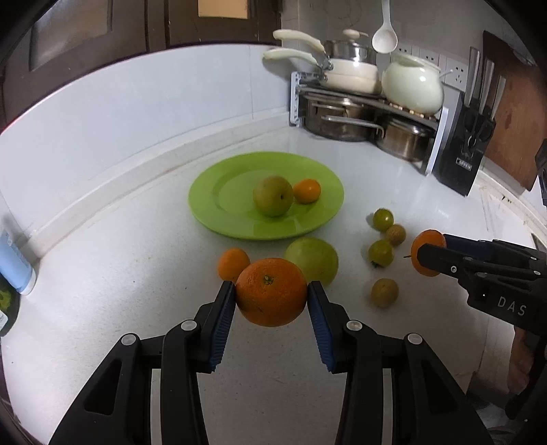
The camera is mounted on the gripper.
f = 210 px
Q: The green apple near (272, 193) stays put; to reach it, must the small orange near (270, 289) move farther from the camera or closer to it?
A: farther
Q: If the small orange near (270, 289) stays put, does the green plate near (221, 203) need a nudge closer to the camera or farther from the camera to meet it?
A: closer
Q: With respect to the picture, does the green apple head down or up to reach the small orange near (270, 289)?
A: down
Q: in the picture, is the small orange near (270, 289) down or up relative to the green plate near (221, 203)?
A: down
